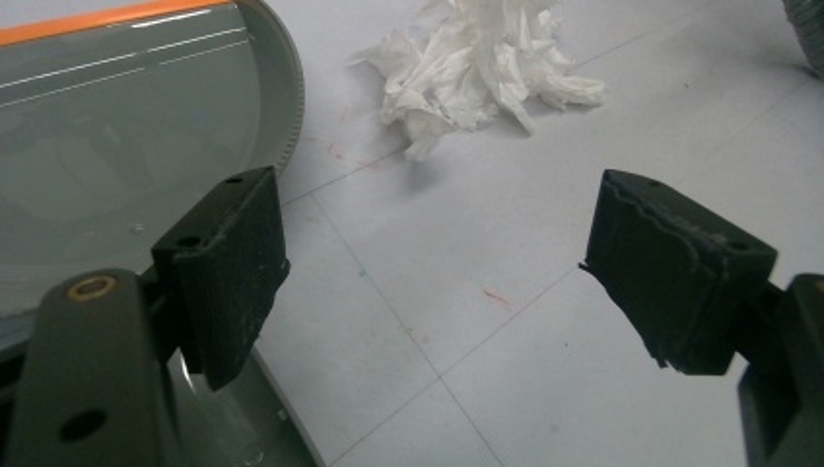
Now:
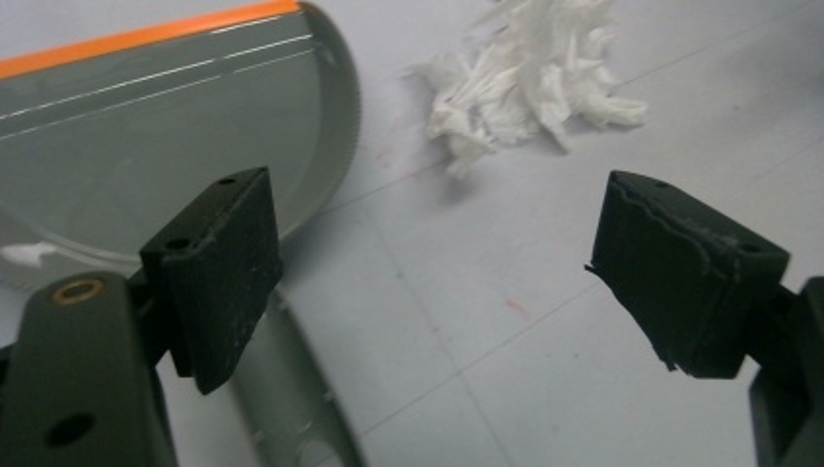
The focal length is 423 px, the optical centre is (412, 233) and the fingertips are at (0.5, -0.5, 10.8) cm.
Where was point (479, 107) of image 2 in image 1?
[434, 90]
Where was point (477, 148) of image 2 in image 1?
[437, 128]
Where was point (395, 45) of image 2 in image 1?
[338, 35]
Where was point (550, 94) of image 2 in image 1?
[507, 73]
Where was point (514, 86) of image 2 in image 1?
[468, 68]
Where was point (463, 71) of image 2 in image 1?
[414, 51]
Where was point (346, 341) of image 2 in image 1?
[305, 353]
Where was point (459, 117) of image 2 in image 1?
[414, 95]
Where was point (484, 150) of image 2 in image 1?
[445, 129]
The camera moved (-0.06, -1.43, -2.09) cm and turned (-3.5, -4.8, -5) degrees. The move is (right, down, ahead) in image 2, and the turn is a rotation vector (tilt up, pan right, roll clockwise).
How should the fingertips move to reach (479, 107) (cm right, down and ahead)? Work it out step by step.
Same point in image 1: (434, 90)
Lens distortion: small
With the camera's turn undone = (434, 90) rotated by (3.5, 4.8, 5) degrees = (485, 63)
Parallax in y = 63 − 107 = -44 px
Pixels from centre = 63 − 233 = -170 px
Depth = (focal length × move down − pixels from centre × move ahead) / parallax = (423 × (-1.43) − (-170) × (-2.09)) / (-44) = (-604.89 − 355.3) / (-44) = -960.19 / (-44) = 21.8 cm
Right of the camera = (x − centre x) × depth / focal length = (479 − 412) × 21.8 / 423 = 3.5 cm
Down from the camera = (y − centre y) × depth / focal length = (107 − 233) × 21.8 / 423 = -6.5 cm
From the fingertips = (right, down, depth) − fingertips = (3.5, -6.5, 21.8) − (0.5, -0.5, 10.8) = (3.0, -6.0, 11.0) cm
Would closing now pinch that exact spot? no
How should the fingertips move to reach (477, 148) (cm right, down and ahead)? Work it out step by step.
Same point in image 1: (437, 128)
Lens distortion: small
With the camera's turn undone = (437, 128) rotated by (3.5, 4.8, 5) degrees = (484, 103)
Parallax in y = 103 − 148 = -45 px
Pixels from centre = 103 − 233 = -130 px
Depth = (focal length × move down − pixels from centre × move ahead) / parallax = (423 × (-1.43) − (-130) × (-2.09)) / (-45) = (-604.89 − 271.7) / (-45) = -876.59 / (-45) = 19.5 cm
Right of the camera = (x − centre x) × depth / focal length = (477 − 412) × 19.5 / 423 = 3.0 cm
Down from the camera = (y − centre y) × depth / focal length = (148 − 233) × 19.5 / 423 = -3.9 cm
From the fingertips = (right, down, depth) − fingertips = (3.0, -3.9, 19.5) − (0.5, -0.5, 10.8) = (2.5, -3.4, 8.7) cm
Would closing now pinch that exact spot? no
